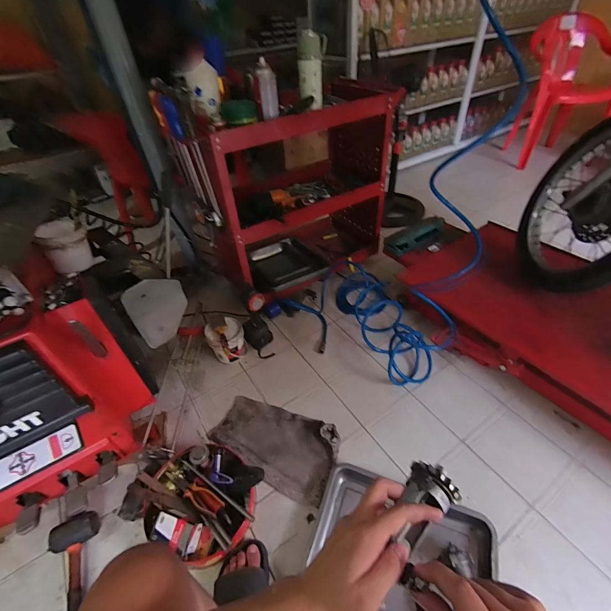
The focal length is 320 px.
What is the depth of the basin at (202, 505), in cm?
80.2
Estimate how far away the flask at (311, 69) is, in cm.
93.3
